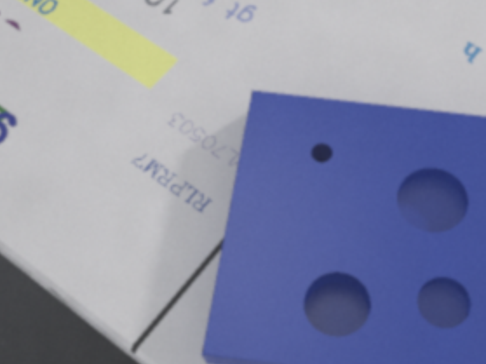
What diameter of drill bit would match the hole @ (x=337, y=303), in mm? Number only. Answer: 23
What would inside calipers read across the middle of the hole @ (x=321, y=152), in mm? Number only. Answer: 8
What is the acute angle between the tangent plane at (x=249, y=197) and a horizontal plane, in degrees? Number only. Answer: 0
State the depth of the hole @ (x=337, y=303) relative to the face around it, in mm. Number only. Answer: 12
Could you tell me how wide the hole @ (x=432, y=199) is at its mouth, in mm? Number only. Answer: 25
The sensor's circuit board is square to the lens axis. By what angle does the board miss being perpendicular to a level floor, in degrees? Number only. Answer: 64
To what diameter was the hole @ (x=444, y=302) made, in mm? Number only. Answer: 18
